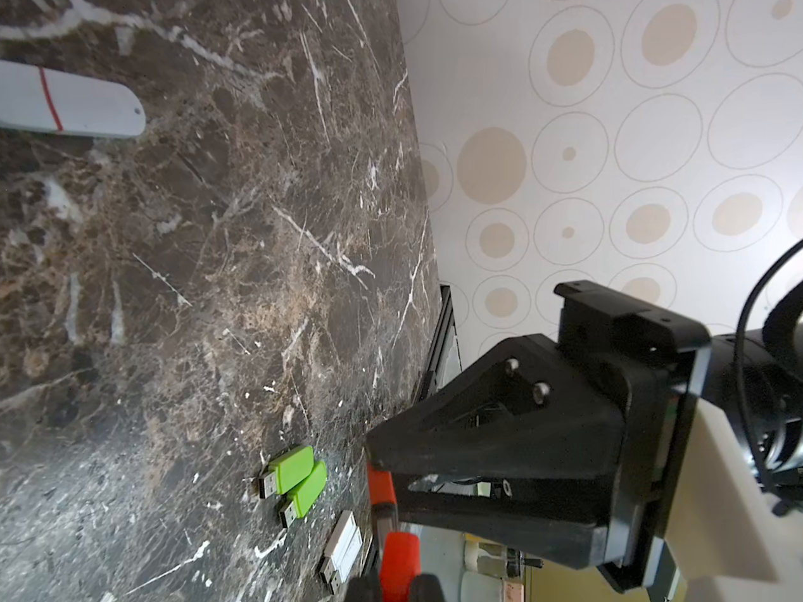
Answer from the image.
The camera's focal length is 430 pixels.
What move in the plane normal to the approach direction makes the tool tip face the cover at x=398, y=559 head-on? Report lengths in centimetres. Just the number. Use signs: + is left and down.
[-0.1, -0.6]
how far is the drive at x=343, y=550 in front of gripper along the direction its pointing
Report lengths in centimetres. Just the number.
17.4
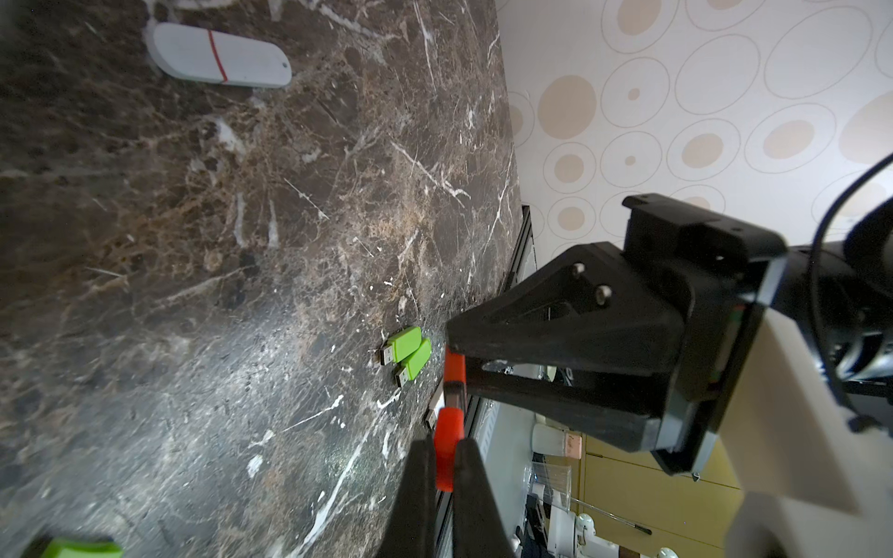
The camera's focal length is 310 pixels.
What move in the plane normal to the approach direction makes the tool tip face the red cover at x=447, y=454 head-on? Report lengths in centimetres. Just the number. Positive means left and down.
[-0.1, -0.7]
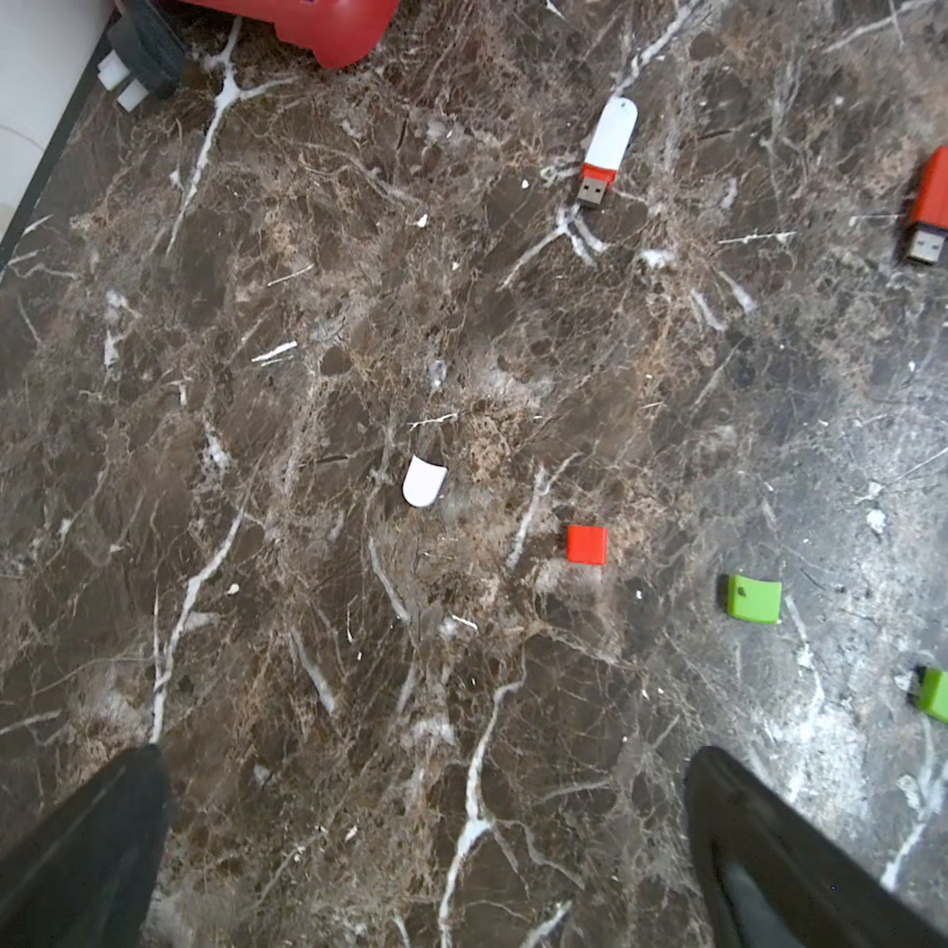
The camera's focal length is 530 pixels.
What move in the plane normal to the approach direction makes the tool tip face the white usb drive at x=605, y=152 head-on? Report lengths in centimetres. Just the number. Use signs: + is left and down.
[-9.3, -10.3]
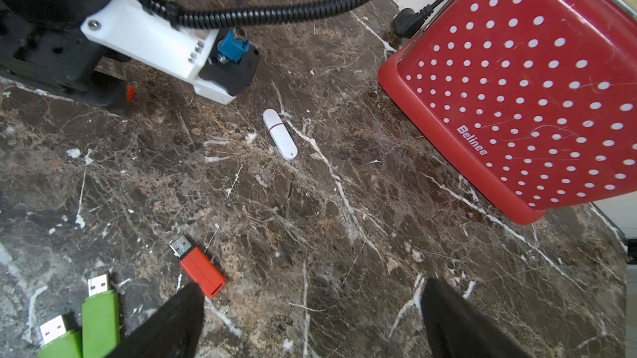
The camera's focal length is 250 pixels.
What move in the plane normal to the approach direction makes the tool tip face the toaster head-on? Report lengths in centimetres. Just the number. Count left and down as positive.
[-20.2, -3.7]
